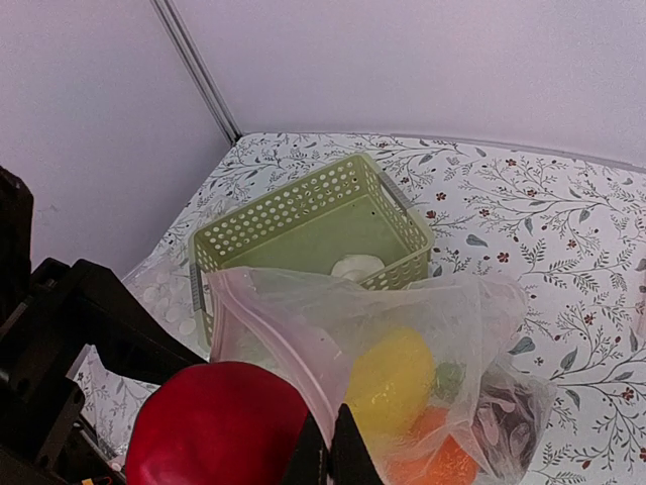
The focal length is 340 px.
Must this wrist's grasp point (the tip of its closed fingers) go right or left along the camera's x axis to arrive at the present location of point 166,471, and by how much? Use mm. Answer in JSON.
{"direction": "left", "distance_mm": 47}

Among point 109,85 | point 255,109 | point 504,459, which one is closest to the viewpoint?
point 504,459

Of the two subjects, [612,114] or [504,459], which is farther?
[612,114]

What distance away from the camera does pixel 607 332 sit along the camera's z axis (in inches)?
11.97

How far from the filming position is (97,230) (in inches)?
22.43

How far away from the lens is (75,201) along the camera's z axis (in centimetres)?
51.8

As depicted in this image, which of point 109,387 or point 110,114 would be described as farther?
point 110,114

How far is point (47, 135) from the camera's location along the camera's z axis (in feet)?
1.459

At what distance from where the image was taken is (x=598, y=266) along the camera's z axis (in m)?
0.356

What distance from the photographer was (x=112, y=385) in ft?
1.508

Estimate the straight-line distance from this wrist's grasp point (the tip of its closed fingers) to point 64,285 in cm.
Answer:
12.2

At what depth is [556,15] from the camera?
33.8 cm

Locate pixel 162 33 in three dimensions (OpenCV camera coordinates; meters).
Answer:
(-0.352, -0.449, 0.598)

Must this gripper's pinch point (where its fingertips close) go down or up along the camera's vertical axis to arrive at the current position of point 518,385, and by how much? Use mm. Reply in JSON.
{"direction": "down", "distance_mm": 94}

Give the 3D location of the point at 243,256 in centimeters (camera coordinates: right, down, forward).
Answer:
(-12.6, 2.4, 53.1)

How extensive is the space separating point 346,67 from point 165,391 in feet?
1.994

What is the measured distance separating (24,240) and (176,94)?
0.720 metres

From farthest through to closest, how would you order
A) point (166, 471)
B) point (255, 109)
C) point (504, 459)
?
point (255, 109)
point (504, 459)
point (166, 471)

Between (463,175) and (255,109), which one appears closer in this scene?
(463,175)

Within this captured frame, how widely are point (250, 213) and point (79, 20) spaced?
1.653 feet

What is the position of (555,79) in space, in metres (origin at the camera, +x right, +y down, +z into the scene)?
(0.363, -0.253, 0.414)

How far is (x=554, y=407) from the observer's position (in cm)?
28.3

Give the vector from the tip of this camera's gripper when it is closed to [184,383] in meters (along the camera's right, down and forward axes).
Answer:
(-0.048, -0.005, 0.008)

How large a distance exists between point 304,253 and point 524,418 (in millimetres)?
368

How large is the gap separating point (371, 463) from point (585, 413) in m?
0.366

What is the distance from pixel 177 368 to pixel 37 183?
1.810ft

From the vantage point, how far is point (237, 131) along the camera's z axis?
83.4 centimetres
